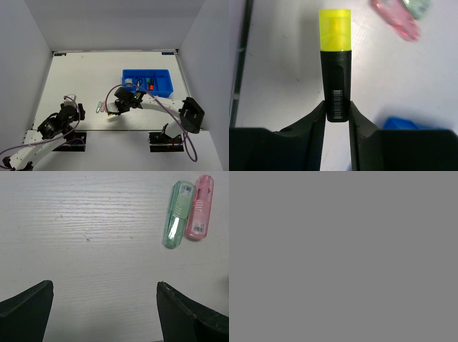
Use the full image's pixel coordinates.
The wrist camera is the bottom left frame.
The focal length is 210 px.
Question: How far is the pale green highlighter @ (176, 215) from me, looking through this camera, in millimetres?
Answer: 264 millimetres

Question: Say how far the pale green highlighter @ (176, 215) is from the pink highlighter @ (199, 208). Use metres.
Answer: 0.031 metres

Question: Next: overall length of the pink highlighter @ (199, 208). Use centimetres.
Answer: 8.8 centimetres

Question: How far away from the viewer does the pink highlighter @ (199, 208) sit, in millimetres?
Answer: 268 millimetres

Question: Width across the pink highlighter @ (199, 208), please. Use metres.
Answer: 0.024 metres

